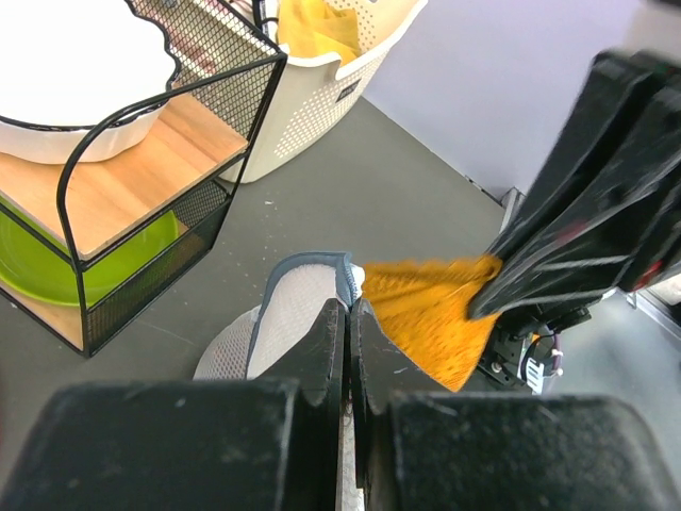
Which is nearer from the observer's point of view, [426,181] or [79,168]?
[79,168]

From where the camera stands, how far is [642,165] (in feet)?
0.539

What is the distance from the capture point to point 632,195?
16.7cm

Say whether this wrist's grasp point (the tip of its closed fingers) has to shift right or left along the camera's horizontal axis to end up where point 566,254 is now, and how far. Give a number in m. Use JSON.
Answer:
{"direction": "right", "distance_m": 0.104}

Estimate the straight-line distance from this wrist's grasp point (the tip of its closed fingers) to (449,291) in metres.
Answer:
0.066

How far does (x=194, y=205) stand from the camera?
415 mm

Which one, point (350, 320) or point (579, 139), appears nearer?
point (350, 320)

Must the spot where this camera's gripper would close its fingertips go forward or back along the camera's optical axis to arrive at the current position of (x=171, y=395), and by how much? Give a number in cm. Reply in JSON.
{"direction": "back", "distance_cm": 11.6}

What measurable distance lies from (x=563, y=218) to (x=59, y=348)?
38.3cm

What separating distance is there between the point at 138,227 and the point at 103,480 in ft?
0.844

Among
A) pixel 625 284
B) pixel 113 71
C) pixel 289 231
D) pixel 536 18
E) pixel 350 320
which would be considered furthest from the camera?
pixel 536 18

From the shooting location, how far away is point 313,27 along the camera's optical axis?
62.7 cm

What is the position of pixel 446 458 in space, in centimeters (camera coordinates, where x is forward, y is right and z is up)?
(3.0, 0.7, -1.5)

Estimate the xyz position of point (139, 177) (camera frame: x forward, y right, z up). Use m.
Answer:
(0.266, -0.133, 0.051)

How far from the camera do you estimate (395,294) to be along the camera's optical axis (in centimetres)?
20.2

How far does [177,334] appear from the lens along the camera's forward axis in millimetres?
391

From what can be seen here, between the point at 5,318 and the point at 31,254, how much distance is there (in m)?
0.055

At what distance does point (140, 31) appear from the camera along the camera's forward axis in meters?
0.273

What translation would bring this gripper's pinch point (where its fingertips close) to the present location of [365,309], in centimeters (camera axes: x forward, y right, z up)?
(-1.9, 0.5, 0.3)

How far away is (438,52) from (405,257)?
35.2cm

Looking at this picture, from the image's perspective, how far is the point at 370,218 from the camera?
23.05 inches

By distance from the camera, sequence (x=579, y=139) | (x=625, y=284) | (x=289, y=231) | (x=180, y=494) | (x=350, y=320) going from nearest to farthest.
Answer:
(x=180, y=494) → (x=350, y=320) → (x=579, y=139) → (x=625, y=284) → (x=289, y=231)

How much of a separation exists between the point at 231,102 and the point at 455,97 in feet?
1.650

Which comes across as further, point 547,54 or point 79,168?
point 547,54

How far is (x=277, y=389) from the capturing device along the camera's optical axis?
3.6cm

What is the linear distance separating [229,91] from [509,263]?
236mm

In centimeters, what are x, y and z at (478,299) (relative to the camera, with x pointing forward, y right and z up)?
(19.5, 6.2, -2.0)
